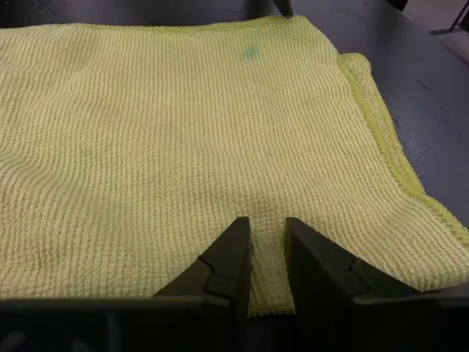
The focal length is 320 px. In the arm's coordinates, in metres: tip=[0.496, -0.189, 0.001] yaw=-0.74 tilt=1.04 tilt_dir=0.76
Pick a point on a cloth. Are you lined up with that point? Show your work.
Cloth: at (117, 136)
Spot straight below the gripper: (268, 234)
Error right in the picture ≈ -0.060 m
Error up in the picture ≈ 0.041 m
Picture right, in the arm's axes = (cos(yaw), sin(yaw)) = (cos(-0.74), sin(-0.74)) = (0.738, -0.674)
Picture up, in the arm's axes = (-sin(yaw), cos(yaw)) = (0.674, 0.738)
Move = error right × picture right + error up × picture up = -0.060 × (0.738, -0.674) + 0.041 × (0.674, 0.738) = (-0.017, 0.071) m
New position = tip + move = (0.496, -0.189) + (-0.017, 0.071) = (0.479, -0.118) m
Length of the move = √((-0.017)² + 0.071²) = 0.073 m
Lined up (within 0.02 m)? 0.073 ≥ 0.02, so no
